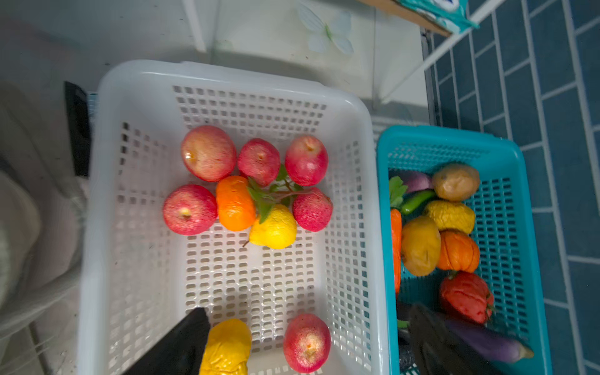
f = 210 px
<question>How long is a straight line from the fingertips to the lemon at (274,227)?
(A) 9 centimetres
(B) 16 centimetres</question>
<answer>B</answer>
<question>need to line the fingers up with the yellow fruit at (227,347), which way, left or right?
(A) right
(B) left</question>
<answer>B</answer>
<question>How far is the yellow fruit at (227,347) in front of your fingers, counting only the gripper's forward direction?
(A) 10 centimetres
(B) 7 centimetres
(C) 3 centimetres
(D) 5 centimetres</question>
<answer>B</answer>
<question>Before grasping the eggplant at (487,341), should you move the gripper right?
(A) No
(B) Yes</question>
<answer>B</answer>
<question>In the wrist image, what vertical offset does the eggplant at (487,341) have from the end effector's pointing axis?
(A) up by 21 centimetres
(B) down by 21 centimetres</question>
<answer>B</answer>
<question>How far sideways must you move the gripper to be aligned with the teal basket at (448,133)?
(A) right by 20 centimetres
(B) left by 20 centimetres</question>
<answer>A</answer>
<question>Which ways, and how much each, should the gripper shift so its fingertips land on the lone apple at (307,342)?
(A) right by 0 centimetres / up by 17 centimetres / forward by 9 centimetres
(B) right by 0 centimetres / down by 17 centimetres / forward by 9 centimetres</question>
<answer>B</answer>
